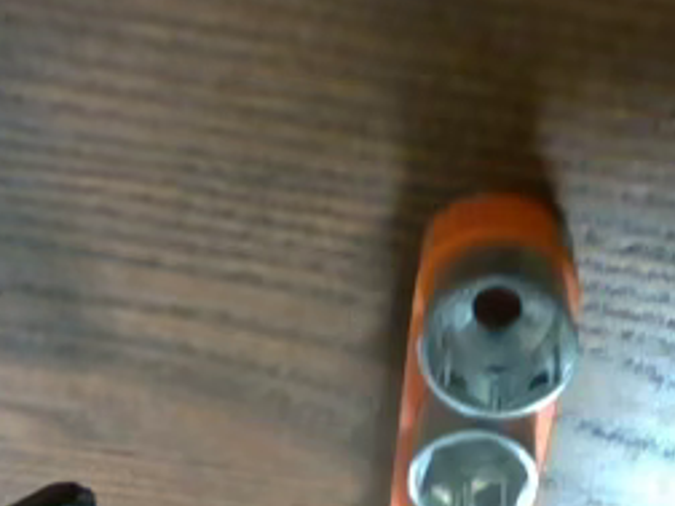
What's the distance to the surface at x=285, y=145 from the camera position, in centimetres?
10.4
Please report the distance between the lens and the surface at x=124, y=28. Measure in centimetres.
10.2
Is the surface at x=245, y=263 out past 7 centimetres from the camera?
Yes
